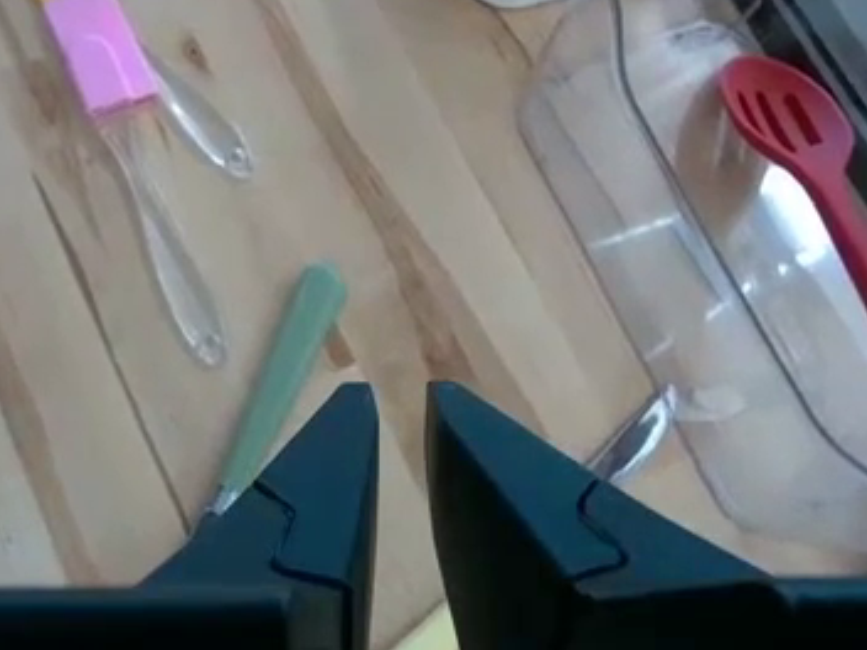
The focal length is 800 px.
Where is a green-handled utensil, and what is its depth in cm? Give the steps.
Position in the image: (316, 304)
Edges: (214, 514), (332, 270)
Apparent size = √((332 - 214)² + (514 - 270)²) = 271 px
True size ≈ 10.6 cm
Distance = focal length · true size / apparent size = 800 · 10.6 / 271 = 31.3 cm
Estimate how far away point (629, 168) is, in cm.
37.7
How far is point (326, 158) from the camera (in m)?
0.351
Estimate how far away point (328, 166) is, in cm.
35.0
